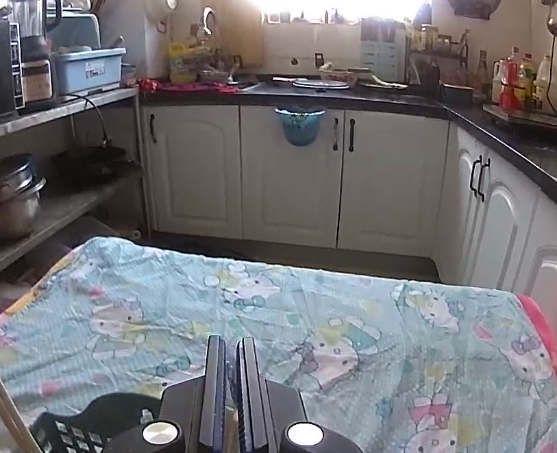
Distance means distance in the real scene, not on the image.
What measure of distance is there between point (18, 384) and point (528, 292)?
2.934 feet

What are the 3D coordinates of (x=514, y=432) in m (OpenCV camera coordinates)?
(0.254, 0.207, 0.351)

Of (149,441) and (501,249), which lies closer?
(149,441)

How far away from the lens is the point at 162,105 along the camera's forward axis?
1.657m

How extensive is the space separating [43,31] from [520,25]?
2085mm

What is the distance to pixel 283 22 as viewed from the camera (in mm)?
1986

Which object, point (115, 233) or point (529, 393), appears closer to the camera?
point (529, 393)

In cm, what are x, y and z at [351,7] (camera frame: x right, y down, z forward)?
(40.2, -112.7, 194.2)

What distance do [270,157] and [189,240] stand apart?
1.742 feet

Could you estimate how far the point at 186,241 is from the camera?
6.081ft

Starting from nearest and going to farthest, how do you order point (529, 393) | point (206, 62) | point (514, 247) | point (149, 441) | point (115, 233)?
point (149, 441) < point (529, 393) < point (514, 247) < point (115, 233) < point (206, 62)

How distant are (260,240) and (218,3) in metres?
1.237

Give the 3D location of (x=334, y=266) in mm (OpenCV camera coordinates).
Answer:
(231, 163, 1708)

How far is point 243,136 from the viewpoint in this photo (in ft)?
5.439

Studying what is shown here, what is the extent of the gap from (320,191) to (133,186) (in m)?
0.789

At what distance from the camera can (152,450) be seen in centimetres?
6.8

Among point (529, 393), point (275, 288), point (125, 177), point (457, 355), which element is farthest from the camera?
point (125, 177)

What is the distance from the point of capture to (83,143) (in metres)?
1.757

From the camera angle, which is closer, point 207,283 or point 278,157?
point 207,283

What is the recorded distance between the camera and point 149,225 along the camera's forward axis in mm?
1829

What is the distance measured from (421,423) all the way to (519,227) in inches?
25.20

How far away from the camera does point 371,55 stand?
6.323 feet

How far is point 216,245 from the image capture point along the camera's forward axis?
72.67 inches
